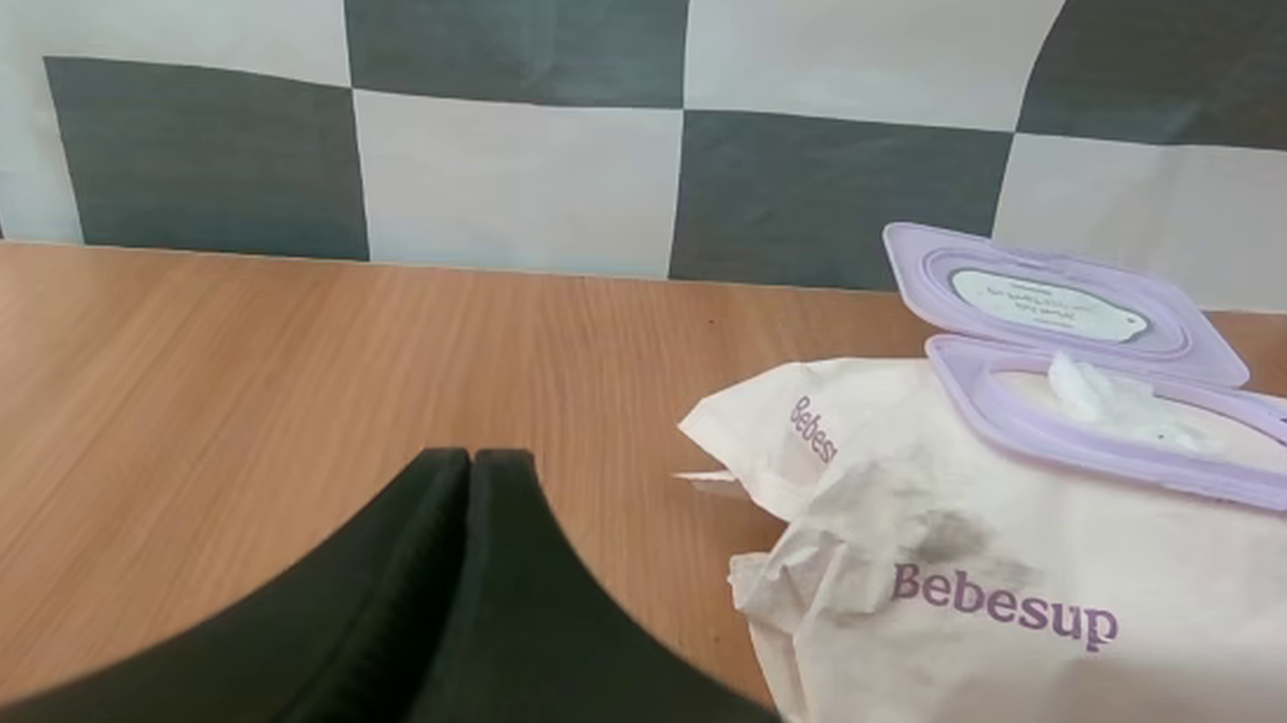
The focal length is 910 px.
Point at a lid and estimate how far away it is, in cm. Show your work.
Pixel: (1037, 300)
Edge pixels: (891, 265), (1224, 342)
Size in the image = √((1224 − 891)² + (342 − 265)²) = 342 px
Real size ≈ 10.4 cm
Distance = focal length × real size ÷ size in the image = 910 × 10.4 ÷ 342 = 27.7 cm
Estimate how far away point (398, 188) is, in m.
0.437
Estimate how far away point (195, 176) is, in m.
0.443
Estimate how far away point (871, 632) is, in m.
0.209
